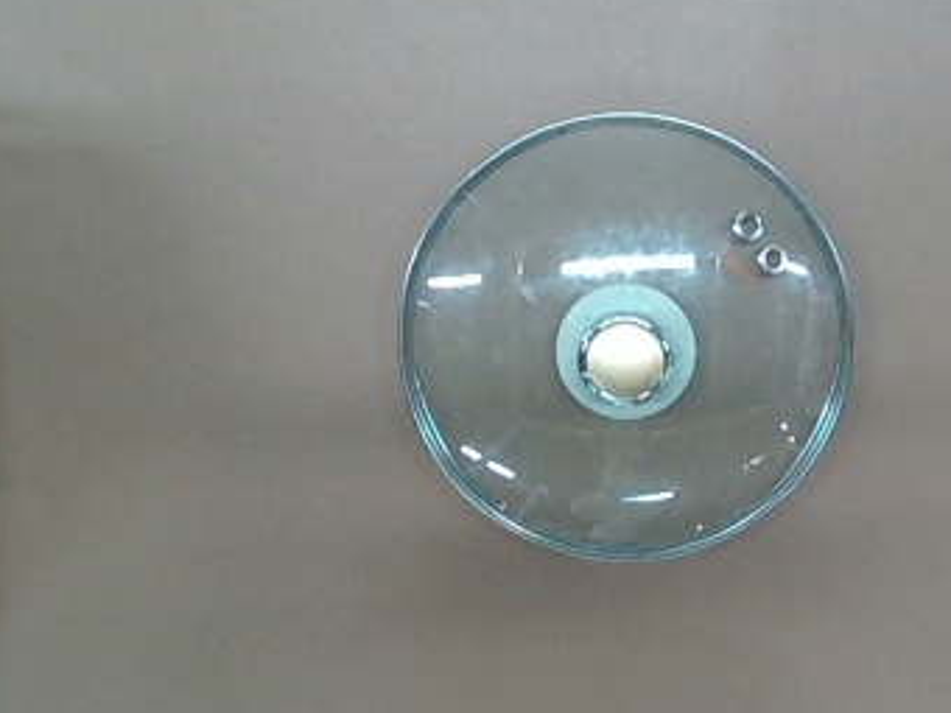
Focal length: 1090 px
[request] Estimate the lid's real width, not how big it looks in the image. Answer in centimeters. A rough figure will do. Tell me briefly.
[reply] 24 cm
